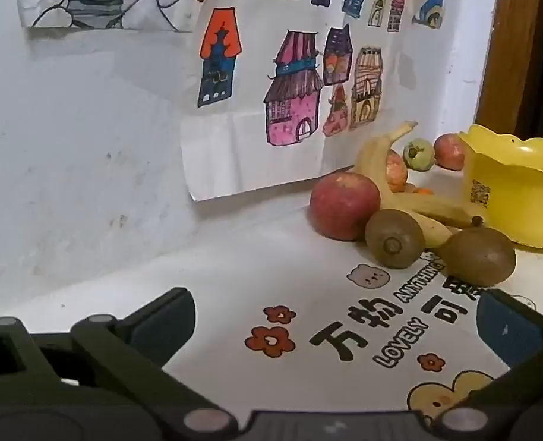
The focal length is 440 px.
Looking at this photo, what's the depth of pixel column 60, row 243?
Pixel column 60, row 243 has a depth from the camera of 11.2 inches.
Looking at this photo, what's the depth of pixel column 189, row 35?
Pixel column 189, row 35 has a depth from the camera of 12.0 inches.
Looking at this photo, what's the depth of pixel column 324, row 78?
Pixel column 324, row 78 has a depth from the camera of 17.1 inches.
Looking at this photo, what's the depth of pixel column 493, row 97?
Pixel column 493, row 97 has a depth from the camera of 27.2 inches.
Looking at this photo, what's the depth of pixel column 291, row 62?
Pixel column 291, row 62 has a depth from the camera of 15.6 inches.
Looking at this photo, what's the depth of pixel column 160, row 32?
Pixel column 160, row 32 has a depth from the camera of 11.3 inches.
